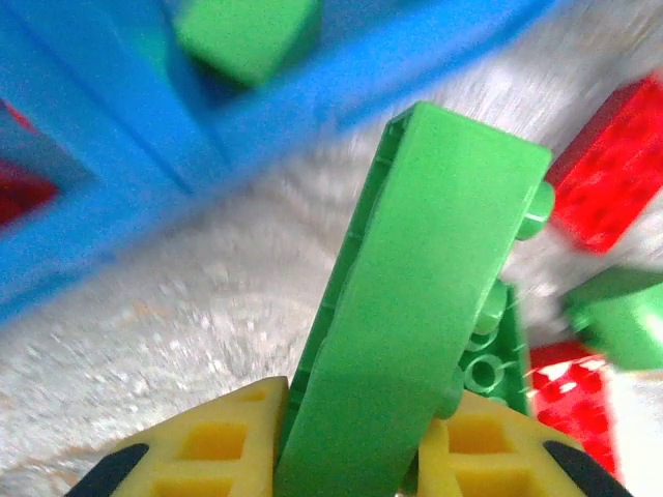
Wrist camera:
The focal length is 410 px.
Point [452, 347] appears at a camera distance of 6.1 cm.
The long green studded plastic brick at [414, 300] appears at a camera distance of 6.0 cm.
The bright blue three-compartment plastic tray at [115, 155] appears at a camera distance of 8.8 cm.
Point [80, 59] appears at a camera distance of 7.0 cm.
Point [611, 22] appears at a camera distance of 16.3 cm.
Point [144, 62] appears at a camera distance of 7.6 cm.
